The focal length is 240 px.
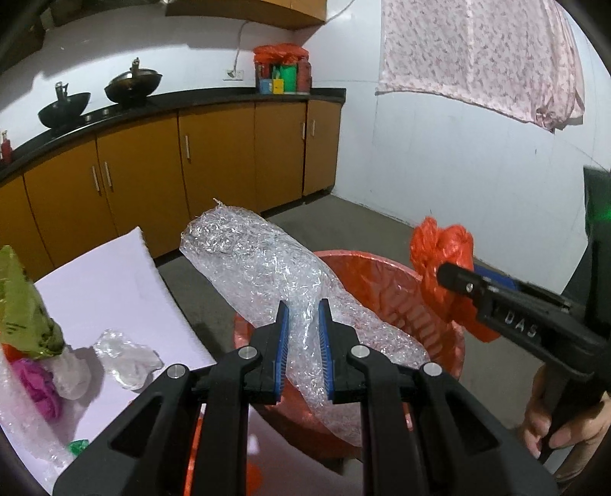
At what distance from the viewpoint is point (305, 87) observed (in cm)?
145.2

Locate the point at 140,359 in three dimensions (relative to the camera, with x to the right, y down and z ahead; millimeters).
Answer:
(-147, 100, 154)

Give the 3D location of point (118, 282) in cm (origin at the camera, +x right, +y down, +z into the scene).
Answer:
(-26.8, 4.9, 25.7)

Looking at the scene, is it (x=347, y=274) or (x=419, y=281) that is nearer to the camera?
(x=419, y=281)

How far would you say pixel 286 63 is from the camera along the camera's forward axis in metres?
1.259

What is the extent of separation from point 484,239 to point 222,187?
151.5 centimetres

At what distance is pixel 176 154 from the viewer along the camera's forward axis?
33.23 inches

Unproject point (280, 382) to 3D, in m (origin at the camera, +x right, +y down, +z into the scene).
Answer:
(-0.008, 0.043, 0.066)

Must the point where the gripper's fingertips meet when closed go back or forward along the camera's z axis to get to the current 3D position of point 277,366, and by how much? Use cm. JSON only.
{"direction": "back", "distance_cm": 5.9}

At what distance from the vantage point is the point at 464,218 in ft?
3.811

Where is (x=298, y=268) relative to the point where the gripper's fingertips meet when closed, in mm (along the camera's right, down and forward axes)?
(-4, -23, 0)

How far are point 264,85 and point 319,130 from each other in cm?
51.8

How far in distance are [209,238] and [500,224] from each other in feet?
4.842

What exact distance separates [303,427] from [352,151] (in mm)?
1630

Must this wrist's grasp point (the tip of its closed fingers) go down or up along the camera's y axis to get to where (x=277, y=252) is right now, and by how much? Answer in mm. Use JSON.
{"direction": "up", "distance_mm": 32}

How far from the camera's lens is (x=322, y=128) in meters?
1.384

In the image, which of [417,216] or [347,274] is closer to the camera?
[347,274]

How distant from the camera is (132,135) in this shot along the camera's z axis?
0.656 m

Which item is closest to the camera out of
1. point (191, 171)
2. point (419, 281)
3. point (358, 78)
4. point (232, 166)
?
point (419, 281)

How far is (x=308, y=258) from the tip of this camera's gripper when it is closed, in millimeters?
29

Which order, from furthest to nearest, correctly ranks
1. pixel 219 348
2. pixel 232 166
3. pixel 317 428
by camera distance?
1. pixel 232 166
2. pixel 219 348
3. pixel 317 428

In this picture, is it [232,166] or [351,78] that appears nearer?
[232,166]

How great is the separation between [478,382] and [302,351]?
0.865 meters

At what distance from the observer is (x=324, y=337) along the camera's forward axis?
8.8 centimetres

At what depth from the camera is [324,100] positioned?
1.272 m

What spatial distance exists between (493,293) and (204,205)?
117.0 centimetres

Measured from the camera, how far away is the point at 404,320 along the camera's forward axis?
330 millimetres
